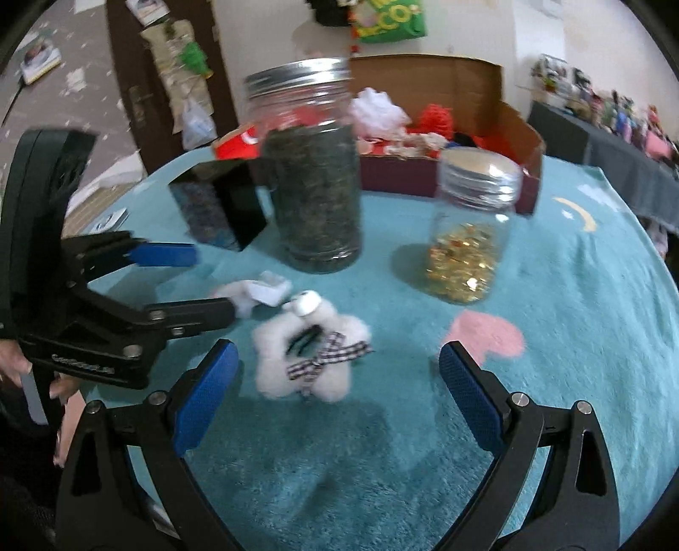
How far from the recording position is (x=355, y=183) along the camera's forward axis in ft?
0.484

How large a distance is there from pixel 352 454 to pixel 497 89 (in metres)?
0.478

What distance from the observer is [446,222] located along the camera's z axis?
0.116 metres

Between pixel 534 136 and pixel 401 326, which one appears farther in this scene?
pixel 534 136

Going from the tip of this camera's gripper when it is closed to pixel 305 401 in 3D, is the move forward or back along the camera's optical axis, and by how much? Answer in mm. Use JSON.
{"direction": "back", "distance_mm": 19}

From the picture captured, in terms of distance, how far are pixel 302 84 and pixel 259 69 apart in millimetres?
1734

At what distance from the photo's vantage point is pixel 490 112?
1.038 feet

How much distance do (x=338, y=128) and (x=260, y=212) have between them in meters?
0.119

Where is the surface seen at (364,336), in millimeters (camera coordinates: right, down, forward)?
(13, 32, 122)

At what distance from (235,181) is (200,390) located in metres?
0.153

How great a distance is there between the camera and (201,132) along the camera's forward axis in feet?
3.901

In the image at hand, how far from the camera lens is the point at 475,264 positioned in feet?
0.399

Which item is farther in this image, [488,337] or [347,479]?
[488,337]

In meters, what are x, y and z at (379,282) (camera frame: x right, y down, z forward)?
(0.026, 0.007, 0.160)

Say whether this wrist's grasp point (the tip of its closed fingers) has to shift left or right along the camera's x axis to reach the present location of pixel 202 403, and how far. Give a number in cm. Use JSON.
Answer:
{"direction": "left", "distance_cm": 4.9}

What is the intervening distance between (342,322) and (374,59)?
43.9 centimetres

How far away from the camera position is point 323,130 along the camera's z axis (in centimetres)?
11.4

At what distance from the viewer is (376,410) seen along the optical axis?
10.3cm

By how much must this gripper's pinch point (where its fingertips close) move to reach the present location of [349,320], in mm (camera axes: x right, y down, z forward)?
(5, -12, -1)

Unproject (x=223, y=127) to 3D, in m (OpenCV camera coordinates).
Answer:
(-0.778, -0.979, 1.480)

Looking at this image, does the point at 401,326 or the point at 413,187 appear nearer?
the point at 401,326

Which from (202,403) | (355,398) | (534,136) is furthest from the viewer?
(534,136)

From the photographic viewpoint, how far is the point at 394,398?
0.346ft

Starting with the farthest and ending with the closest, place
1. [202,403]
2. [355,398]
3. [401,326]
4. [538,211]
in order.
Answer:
[538,211]
[401,326]
[355,398]
[202,403]

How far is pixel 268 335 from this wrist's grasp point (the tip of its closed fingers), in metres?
0.036

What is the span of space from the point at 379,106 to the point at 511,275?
305 mm

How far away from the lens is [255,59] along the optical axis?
120.3 cm
